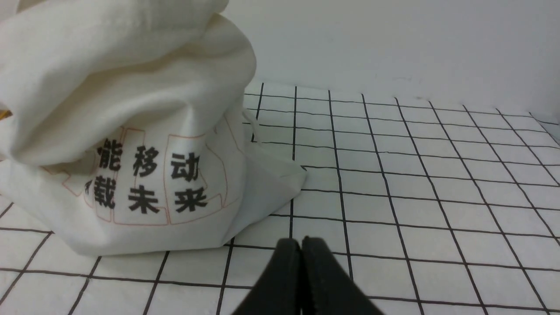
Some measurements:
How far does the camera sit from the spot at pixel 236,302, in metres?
0.279 metres
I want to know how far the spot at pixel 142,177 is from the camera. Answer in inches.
9.2 inches
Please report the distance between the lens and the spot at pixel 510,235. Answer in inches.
14.0 inches
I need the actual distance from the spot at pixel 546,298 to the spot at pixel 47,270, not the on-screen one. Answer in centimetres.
37.1 centimetres
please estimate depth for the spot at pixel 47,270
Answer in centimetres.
28.9 centimetres
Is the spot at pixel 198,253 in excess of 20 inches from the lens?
no
